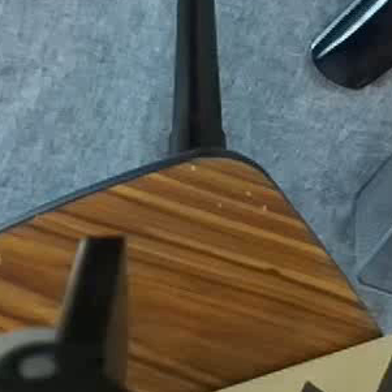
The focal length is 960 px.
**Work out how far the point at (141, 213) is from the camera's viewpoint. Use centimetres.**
About 32 centimetres.

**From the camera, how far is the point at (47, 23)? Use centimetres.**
Somewhere near 81 centimetres.

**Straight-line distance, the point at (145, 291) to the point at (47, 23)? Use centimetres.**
approx 52 centimetres

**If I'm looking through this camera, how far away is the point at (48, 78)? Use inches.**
Close to 33 inches.

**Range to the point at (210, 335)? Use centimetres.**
Roughly 35 centimetres from the viewpoint.

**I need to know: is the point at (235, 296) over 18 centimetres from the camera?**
Yes.

